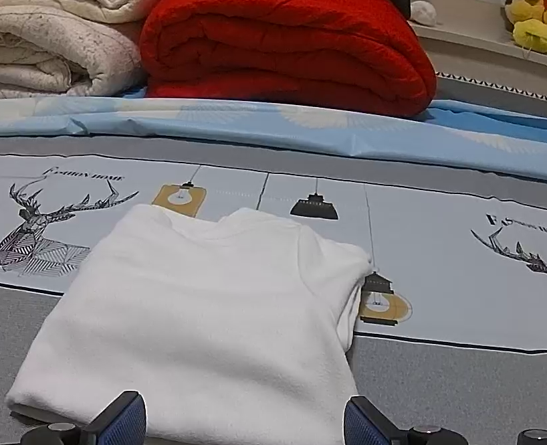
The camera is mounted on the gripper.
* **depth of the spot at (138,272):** 0.391 m.
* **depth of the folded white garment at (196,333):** 0.332 m.
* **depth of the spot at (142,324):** 0.340 m.
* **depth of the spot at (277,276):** 0.400 m.
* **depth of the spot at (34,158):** 0.718 m.
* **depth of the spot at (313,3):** 0.853 m.
